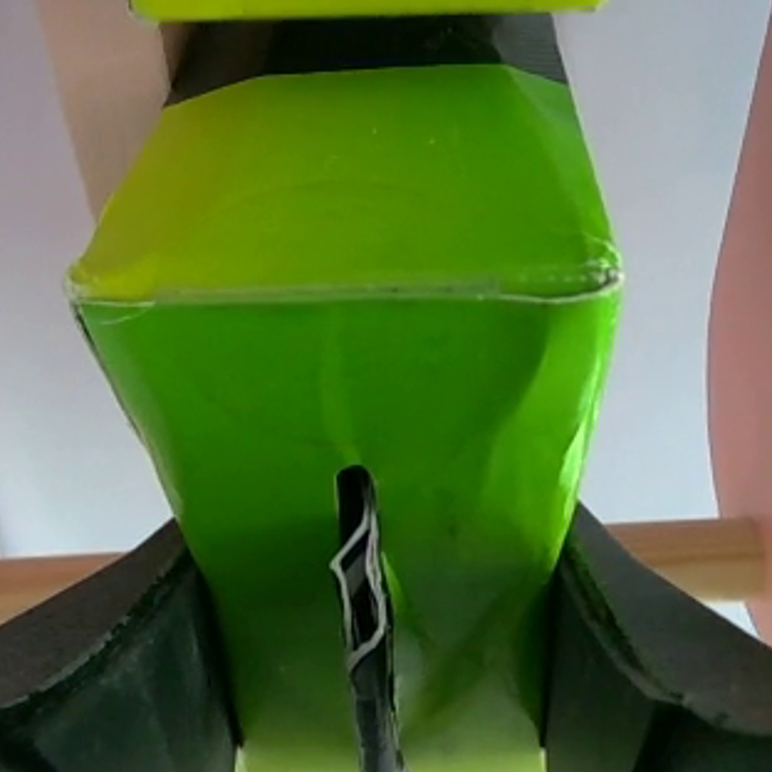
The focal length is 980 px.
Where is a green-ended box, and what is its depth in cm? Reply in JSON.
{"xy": [345, 270], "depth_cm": 8.4}
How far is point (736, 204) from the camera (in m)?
0.35
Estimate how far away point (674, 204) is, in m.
0.42
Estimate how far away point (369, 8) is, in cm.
10.8
